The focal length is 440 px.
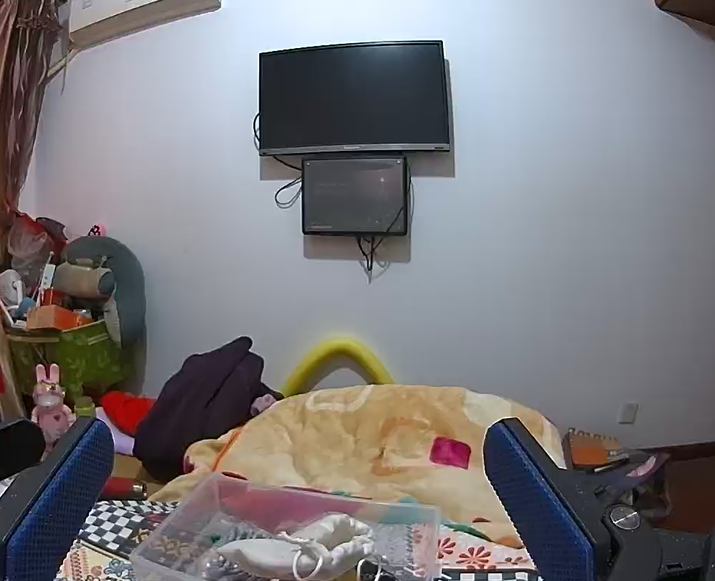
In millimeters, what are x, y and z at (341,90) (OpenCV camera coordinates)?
(-44, -759, 1567)

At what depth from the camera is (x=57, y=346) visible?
1426 millimetres

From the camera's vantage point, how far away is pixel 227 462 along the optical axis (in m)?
0.830

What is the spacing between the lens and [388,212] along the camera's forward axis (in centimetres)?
160.4

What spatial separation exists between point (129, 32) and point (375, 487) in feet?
7.320

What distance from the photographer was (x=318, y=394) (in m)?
1.058

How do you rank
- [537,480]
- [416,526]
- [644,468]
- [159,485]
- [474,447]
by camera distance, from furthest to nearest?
[644,468]
[159,485]
[474,447]
[416,526]
[537,480]

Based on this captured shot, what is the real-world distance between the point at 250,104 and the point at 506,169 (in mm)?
1060

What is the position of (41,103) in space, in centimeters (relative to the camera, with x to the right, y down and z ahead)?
(-167.0, -104.7, 180.6)

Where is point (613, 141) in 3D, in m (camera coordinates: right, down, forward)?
(1.050, -0.591, 1.506)

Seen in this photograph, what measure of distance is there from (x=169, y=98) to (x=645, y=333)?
2.303 metres

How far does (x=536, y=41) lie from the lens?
1496 millimetres

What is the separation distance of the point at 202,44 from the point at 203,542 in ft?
6.423

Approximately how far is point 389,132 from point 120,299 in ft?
4.277

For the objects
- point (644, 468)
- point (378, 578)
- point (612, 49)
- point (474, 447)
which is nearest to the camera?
point (378, 578)

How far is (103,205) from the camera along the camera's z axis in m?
1.846

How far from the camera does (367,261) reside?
171.7 cm

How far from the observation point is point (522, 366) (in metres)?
1.682

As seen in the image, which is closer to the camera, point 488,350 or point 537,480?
point 537,480

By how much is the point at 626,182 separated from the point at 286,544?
5.886 feet

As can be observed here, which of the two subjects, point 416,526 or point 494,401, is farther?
point 494,401

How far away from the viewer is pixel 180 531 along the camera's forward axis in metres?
0.373
